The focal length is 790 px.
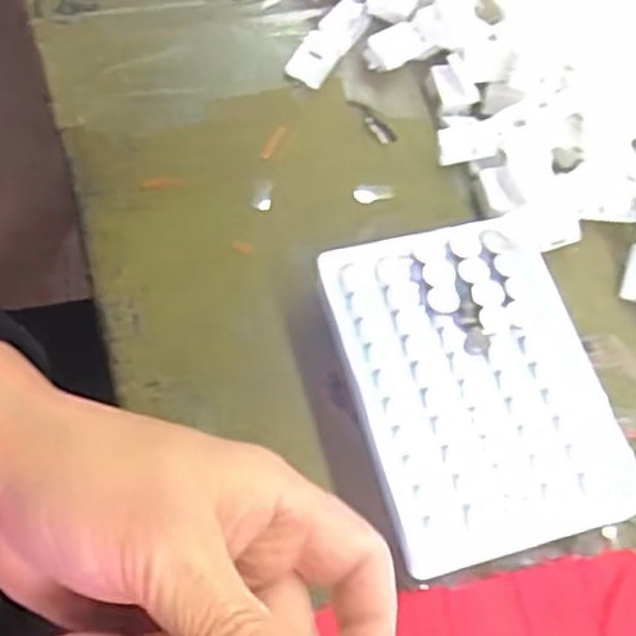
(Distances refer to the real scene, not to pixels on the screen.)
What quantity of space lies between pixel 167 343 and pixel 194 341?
0.038 feet

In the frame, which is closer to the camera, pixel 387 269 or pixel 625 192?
pixel 387 269

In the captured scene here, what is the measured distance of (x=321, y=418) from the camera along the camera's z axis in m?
0.339

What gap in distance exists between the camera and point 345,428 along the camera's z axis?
33.7 cm

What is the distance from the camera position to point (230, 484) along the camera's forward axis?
0.218 meters

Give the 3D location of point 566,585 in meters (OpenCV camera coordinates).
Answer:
(0.093, 0.100, 0.303)

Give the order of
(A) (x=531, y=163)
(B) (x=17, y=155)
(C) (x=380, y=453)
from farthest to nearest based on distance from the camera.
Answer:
(B) (x=17, y=155) > (A) (x=531, y=163) > (C) (x=380, y=453)

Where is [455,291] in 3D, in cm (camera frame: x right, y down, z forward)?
(5.7, -1.1, 32.7)

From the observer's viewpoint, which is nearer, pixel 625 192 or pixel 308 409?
pixel 308 409

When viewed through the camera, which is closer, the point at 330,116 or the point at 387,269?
the point at 387,269

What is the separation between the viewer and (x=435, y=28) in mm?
402

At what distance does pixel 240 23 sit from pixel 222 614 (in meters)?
0.315

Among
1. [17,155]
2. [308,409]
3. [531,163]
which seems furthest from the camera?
[17,155]

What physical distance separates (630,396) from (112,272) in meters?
0.233

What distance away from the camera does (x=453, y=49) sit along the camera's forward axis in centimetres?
39.9

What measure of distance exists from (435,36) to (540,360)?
18.2 cm

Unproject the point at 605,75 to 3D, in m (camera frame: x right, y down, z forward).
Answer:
(0.144, -0.122, 0.396)

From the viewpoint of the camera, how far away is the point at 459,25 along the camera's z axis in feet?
1.304

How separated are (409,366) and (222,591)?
0.144 m

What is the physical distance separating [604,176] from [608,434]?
13.4cm

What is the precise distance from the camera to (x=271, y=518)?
0.220 metres

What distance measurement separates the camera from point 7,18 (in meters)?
1.263

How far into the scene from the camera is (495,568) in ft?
1.005
